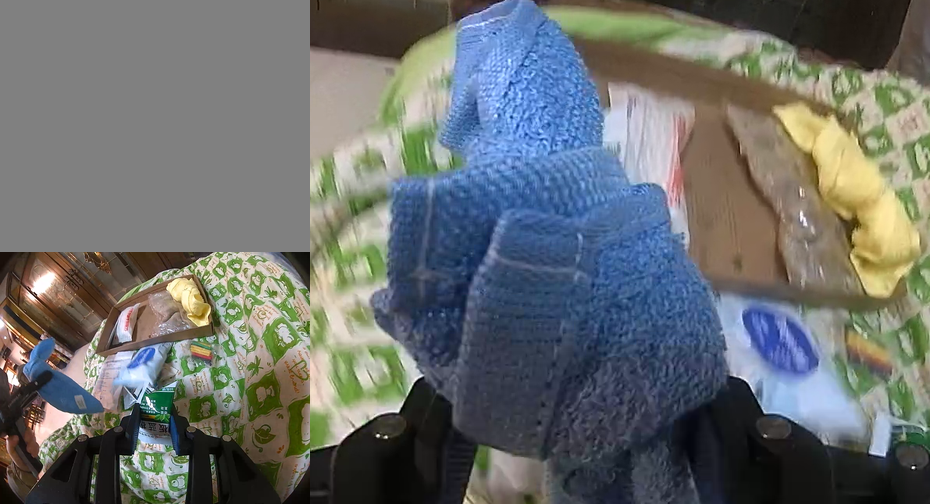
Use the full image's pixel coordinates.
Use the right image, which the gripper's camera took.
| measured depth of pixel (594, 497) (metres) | 0.090 |
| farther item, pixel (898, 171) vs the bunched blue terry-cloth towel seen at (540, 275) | pixel (898, 171) |
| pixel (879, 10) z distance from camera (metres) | 1.001 |
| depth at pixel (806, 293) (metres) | 0.326 |
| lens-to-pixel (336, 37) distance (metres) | 1.058 |
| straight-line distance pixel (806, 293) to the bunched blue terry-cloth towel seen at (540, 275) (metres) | 0.302 |
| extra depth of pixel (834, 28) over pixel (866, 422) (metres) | 0.806 |
